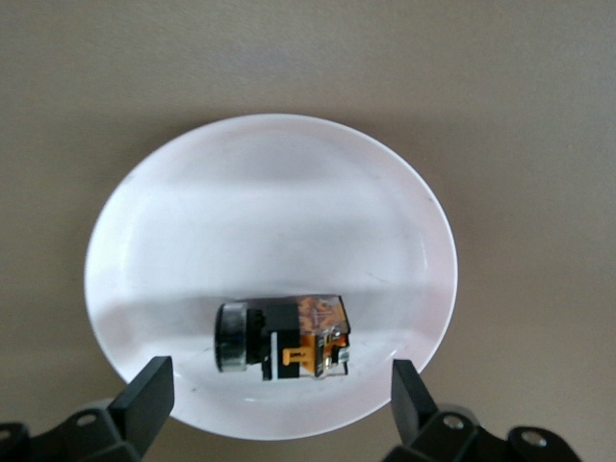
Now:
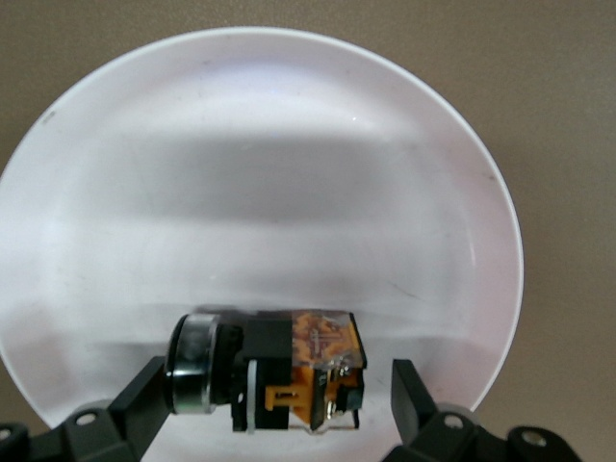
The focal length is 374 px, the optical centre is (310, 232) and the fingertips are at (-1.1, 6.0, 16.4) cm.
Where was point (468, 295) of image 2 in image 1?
[422, 277]
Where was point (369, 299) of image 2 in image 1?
[351, 284]
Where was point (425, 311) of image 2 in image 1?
[393, 290]
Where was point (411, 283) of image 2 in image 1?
[381, 272]
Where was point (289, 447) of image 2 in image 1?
[301, 389]
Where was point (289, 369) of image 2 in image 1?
[298, 337]
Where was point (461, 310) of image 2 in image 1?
[418, 288]
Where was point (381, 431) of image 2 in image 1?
[365, 377]
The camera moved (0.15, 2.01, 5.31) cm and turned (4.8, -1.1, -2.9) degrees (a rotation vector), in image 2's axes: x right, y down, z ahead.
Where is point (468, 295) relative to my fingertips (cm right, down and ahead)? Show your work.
In image 1: (422, 277)
Lens distortion: small
With the camera's turn undone = (422, 277) rotated by (-4.8, 1.1, 2.9) degrees = (428, 315)
Disparity in x = 428 - 468 = -40 px
Pixels from centre = 428 - 310 = 118 px
Depth = (focal length · move right - pixels from centre · move ahead) / disparity = (374 · 0.15 - 118 · 5.31) / (-40) = (56.1 - 626.58) / (-40) = -570.48 / (-40) = 14.3 cm
Right of the camera = (x - centre x) · depth / focal length = (468 - 310) · 14.3 / 374 = 6.0 cm
Down from the camera = (y - centre y) · depth / focal length = (295 - 232) · 14.3 / 374 = 2.4 cm
Offset = (right, down, depth) - fingertips = (6.0, 2.4, 14.3) - (-1.1, 6.0, 16.4) = (7.1, -3.6, -2.1) cm
Between the fingers? no
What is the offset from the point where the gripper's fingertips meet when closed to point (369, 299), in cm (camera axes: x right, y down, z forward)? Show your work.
In image 1: (351, 284)
Lens distortion: small
With the camera's turn undone = (351, 284) rotated by (-4.8, 1.1, 2.9) degrees = (355, 319)
Disparity in y = 319 - 299 = 20 px
Pixels from centre = 319 - 232 = 87 px
Depth = (focal length · move down - pixels from centre · move ahead) / disparity = (374 · 2.01 - 87 · 5.31) / 20 = (751.74 - 461.97) / 20 = 289.77 / 20 = 14.5 cm
Right of the camera = (x - centre x) · depth / focal length = (369 - 310) · 14.5 / 374 = 2.3 cm
Down from the camera = (y - centre y) · depth / focal length = (299 - 232) · 14.5 / 374 = 2.6 cm
Offset = (right, down, depth) - fingertips = (2.3, 2.6, 14.5) - (-1.1, 6.0, 16.4) = (3.4, -3.4, -1.9) cm
Between the fingers? no
